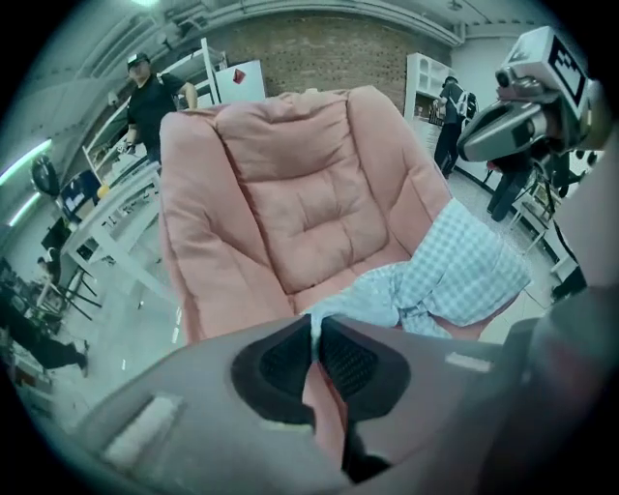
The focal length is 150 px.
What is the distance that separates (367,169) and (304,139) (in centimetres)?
20.0

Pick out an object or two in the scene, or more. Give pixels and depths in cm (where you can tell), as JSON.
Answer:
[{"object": "cloth", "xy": [455, 275]}, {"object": "cushion", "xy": [300, 192], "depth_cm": 36.9}]

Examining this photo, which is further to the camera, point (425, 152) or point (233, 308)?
point (425, 152)

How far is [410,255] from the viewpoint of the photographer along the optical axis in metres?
0.369

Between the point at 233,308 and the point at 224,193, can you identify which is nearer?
the point at 233,308

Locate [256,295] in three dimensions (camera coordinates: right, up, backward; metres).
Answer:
(-0.087, -0.082, -0.214)

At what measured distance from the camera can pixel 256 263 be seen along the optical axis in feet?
0.935

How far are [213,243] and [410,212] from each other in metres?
0.449

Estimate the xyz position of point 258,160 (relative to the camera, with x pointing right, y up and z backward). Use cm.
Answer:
(-12.4, 19.3, -30.1)

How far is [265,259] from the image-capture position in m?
0.325

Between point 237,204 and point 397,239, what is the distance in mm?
431

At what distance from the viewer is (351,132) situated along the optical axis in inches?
14.65

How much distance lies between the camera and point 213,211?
22.6 centimetres

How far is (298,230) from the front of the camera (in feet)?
1.228

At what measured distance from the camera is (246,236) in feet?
0.934

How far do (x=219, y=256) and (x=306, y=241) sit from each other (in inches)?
8.70

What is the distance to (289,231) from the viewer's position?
1.183 ft
